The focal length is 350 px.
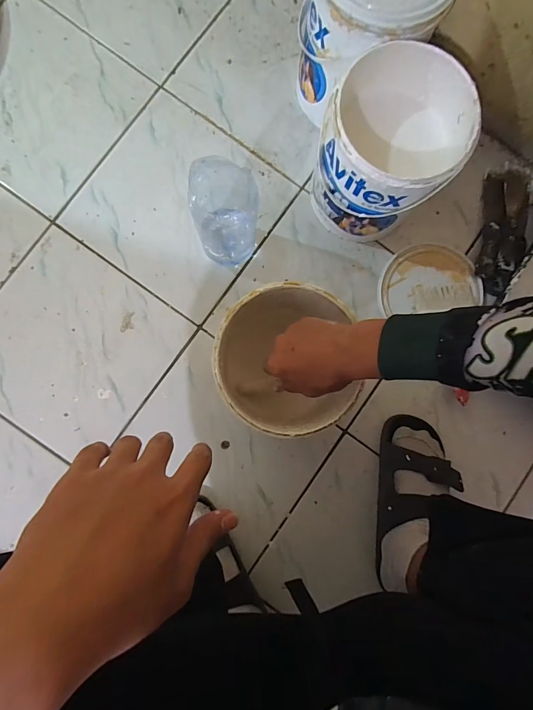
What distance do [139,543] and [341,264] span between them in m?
0.538

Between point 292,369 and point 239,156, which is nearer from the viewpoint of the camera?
point 292,369

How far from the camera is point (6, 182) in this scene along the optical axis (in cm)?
58.9

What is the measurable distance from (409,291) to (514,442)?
322mm

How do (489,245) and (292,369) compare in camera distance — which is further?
(489,245)

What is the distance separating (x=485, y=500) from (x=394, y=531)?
19.6 centimetres

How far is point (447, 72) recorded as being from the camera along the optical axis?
448 mm

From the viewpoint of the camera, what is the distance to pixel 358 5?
0.436 metres

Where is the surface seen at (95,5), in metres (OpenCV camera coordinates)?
(-0.305, -0.621, 0.622)

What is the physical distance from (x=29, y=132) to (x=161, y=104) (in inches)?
9.02

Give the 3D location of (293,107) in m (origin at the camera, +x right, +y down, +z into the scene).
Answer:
(0.047, -0.439, 0.620)

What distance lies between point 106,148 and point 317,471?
0.659m

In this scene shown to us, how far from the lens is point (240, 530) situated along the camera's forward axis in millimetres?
573

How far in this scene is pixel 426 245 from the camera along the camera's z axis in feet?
1.992

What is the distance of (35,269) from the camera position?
0.582 meters

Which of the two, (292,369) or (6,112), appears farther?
(6,112)

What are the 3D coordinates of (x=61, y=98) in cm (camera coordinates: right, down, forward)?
(-35.2, -44.1, 60.2)

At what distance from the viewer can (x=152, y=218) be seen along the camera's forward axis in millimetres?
598

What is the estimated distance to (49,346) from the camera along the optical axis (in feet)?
1.877

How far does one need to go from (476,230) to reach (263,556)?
67.6 cm

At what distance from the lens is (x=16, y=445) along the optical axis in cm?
56.3
